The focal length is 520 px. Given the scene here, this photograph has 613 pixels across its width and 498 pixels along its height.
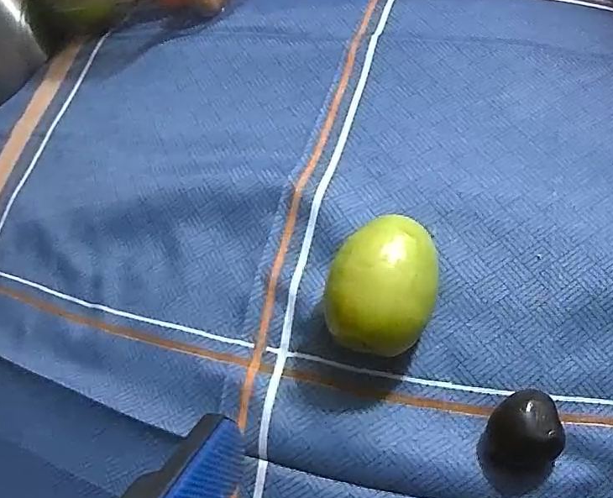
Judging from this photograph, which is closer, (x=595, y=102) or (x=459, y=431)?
(x=459, y=431)

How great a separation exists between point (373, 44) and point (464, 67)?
0.052 m

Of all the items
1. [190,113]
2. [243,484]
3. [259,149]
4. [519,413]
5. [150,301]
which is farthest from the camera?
[190,113]

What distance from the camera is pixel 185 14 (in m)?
0.311

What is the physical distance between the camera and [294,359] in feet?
0.644

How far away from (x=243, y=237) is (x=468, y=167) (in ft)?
0.335

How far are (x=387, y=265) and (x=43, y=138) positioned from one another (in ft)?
0.841

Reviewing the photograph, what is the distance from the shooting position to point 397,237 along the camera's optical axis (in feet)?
0.566

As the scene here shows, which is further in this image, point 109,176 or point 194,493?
point 109,176

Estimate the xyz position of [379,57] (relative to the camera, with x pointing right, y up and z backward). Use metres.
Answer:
(0.034, 0.099, -0.254)

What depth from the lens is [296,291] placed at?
20.9 cm

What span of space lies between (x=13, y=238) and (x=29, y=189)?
0.032 m

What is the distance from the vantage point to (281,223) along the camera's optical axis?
224mm

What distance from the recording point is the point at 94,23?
334 millimetres

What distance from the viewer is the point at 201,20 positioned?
1.012ft

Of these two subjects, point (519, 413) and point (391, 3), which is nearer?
point (519, 413)

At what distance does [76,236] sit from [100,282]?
0.115ft

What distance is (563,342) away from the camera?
0.563ft

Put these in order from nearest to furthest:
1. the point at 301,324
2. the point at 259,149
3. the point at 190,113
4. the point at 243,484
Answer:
the point at 243,484
the point at 301,324
the point at 259,149
the point at 190,113

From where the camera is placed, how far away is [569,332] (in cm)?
17.2

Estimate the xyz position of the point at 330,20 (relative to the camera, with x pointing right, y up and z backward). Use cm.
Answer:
(0.8, 13.0, -27.7)

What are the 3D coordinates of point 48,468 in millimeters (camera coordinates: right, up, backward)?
(-127, -96, -205)

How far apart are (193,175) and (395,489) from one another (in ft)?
0.548
